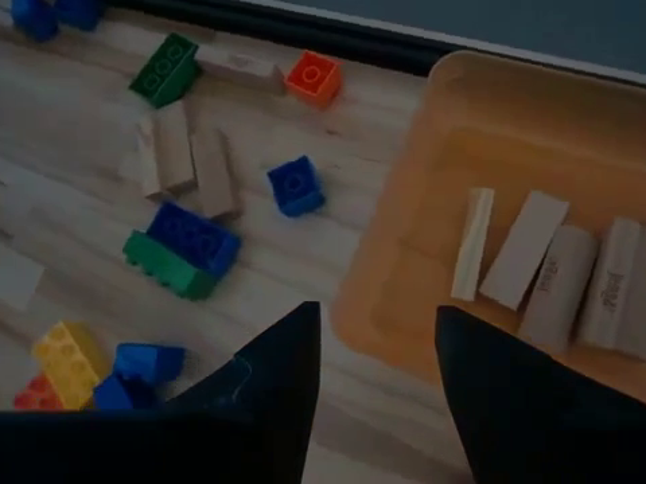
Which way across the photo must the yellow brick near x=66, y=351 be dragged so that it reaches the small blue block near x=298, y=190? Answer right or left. right
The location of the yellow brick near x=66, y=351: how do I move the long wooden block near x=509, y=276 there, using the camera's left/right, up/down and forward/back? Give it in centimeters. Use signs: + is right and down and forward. -30.3, 5.9, 5.2
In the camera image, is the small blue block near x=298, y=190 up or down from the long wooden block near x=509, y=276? up
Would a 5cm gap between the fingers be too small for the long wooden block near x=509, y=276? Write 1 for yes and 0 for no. 0
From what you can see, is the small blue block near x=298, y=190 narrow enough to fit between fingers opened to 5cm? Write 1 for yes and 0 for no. 1
